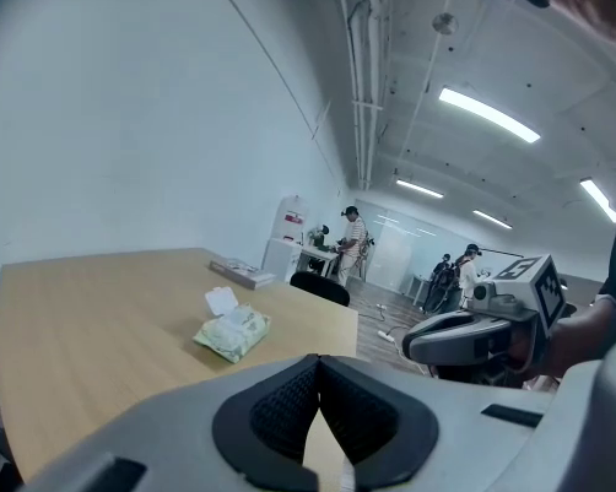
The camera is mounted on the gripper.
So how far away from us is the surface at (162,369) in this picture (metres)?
0.249 metres.
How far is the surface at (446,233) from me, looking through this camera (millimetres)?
4294 millimetres.
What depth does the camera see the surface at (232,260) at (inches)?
36.5 inches.
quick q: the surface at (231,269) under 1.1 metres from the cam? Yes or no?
Yes.
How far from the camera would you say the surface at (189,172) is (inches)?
34.9 inches.
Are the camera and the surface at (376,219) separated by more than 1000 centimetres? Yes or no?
No.
